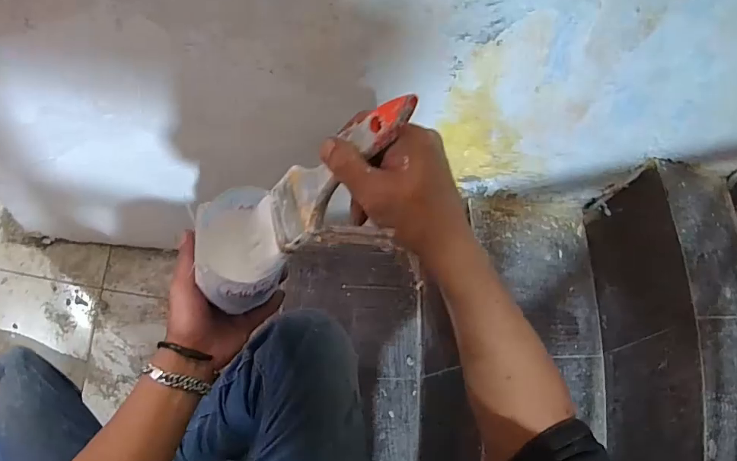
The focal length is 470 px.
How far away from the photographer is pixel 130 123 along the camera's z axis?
22.09 inches

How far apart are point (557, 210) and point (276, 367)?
546 mm

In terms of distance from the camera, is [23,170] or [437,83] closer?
[437,83]

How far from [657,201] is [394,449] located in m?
0.574

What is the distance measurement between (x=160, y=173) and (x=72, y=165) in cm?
15.9

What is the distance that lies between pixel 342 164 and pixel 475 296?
0.131 m

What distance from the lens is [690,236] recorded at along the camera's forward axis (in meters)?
0.584

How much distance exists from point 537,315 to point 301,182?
1.554 feet

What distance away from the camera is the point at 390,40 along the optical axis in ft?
1.485

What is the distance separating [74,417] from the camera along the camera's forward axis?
0.423m

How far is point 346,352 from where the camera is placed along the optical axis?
543 millimetres

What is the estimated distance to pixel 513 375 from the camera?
12.94 inches

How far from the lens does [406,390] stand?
774 mm

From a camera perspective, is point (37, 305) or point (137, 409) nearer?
point (137, 409)

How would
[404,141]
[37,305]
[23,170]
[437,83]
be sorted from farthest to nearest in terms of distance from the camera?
[37,305], [23,170], [437,83], [404,141]

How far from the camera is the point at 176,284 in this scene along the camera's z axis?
0.406m

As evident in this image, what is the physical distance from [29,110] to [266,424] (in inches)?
21.15

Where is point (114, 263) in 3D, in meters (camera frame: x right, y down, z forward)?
(-0.556, 0.077, 0.925)

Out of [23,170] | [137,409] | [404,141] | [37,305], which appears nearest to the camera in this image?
[404,141]

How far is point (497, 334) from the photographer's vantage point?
1.083 ft

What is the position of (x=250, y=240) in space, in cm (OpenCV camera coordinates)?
(-10.7, 1.0, 41.7)

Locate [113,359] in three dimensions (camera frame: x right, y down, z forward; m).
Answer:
(-0.515, 0.275, 0.840)

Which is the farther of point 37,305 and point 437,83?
point 37,305
